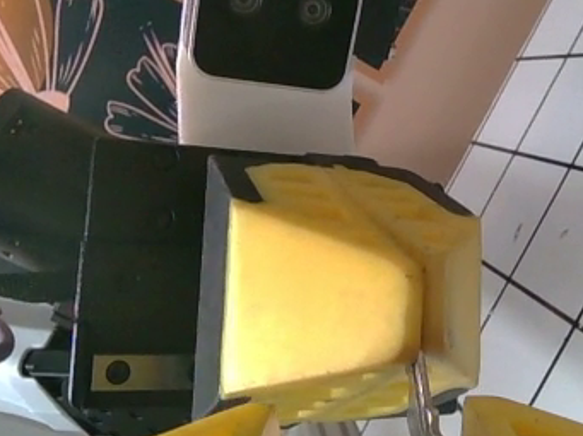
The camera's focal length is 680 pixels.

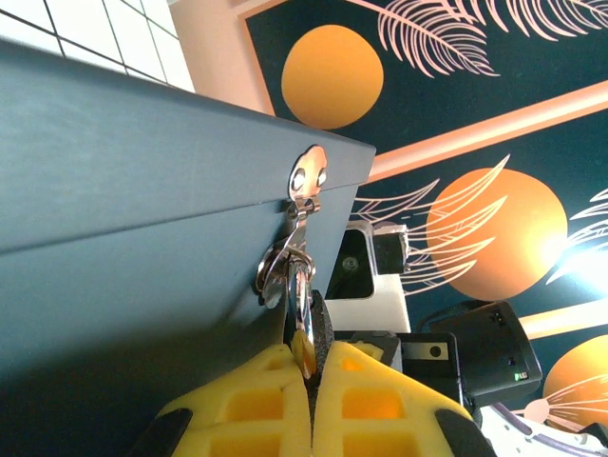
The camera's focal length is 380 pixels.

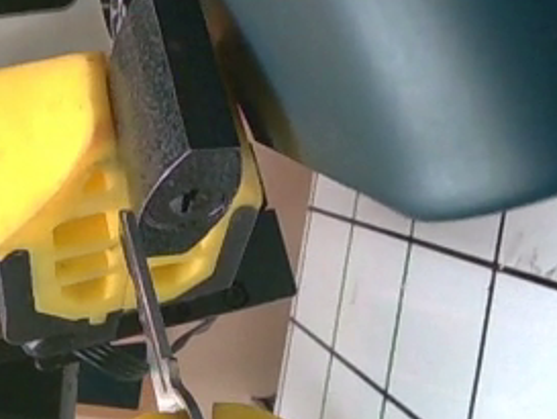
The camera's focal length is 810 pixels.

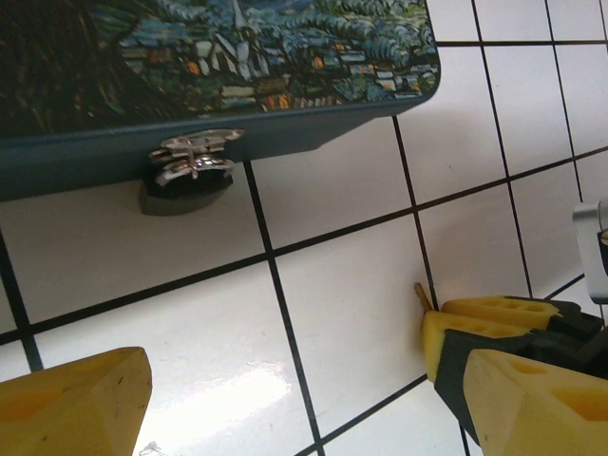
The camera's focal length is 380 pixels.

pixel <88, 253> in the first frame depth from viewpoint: 16.5 cm
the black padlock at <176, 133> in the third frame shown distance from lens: 11.3 cm
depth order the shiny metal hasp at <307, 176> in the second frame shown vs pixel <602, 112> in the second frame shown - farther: pixel <602, 112> in the second frame shown
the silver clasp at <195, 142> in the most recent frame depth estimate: 10.0 cm
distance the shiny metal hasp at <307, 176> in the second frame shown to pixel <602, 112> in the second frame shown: 69.9 cm
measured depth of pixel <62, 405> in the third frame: 29.1 cm
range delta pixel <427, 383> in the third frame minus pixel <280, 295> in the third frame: 27.5 cm
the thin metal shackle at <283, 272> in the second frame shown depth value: 11.2 cm
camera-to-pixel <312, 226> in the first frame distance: 11.2 cm
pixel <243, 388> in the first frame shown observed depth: 11.5 cm
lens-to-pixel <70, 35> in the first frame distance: 70.6 cm
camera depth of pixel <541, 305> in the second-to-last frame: 39.5 cm
